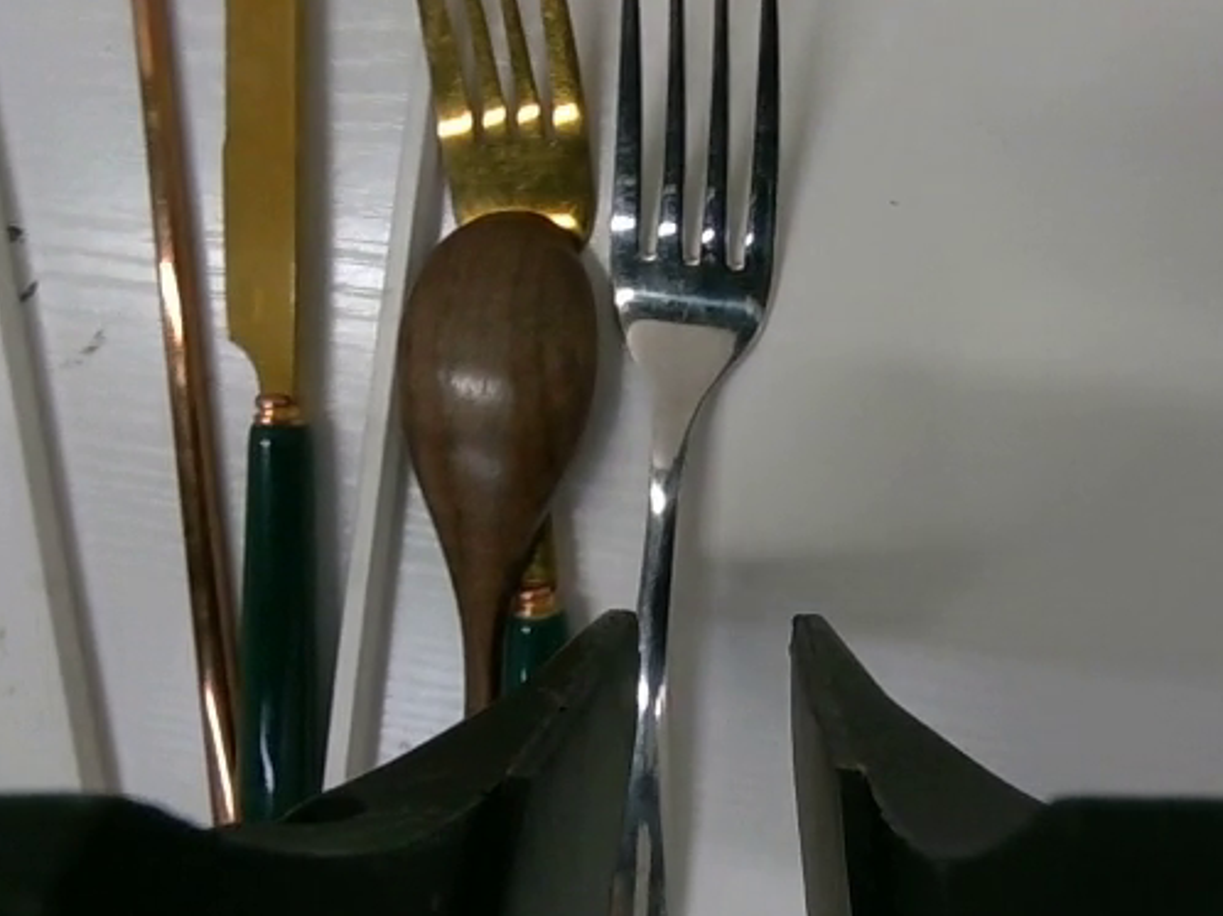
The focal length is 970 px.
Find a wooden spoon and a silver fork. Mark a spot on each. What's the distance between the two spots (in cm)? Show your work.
Wooden spoon: at (499, 310), depth ≈ 14.4 cm
Silver fork: at (691, 295), depth ≈ 15.4 cm
Offset in the image plane ≈ 2.9 cm
Depth offset = 15.4 − 14.4 = 1.0 cm
Distance = √(offset in the image plane² + depth offset²) = √(2.9² + 1.0²) = 3.1 cm
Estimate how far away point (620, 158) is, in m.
0.149
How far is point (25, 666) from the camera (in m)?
0.184
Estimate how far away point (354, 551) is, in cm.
16.8
